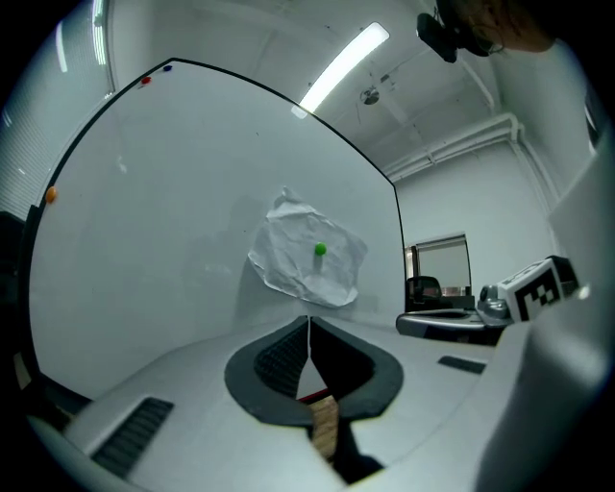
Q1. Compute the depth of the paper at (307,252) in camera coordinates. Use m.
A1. 0.32 m

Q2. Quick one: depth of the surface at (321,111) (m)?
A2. 1.74 m

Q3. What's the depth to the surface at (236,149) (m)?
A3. 0.26 m

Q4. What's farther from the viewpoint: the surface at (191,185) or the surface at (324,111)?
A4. The surface at (324,111)

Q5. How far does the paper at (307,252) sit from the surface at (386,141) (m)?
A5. 2.95 m

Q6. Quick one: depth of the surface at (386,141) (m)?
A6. 2.09 m

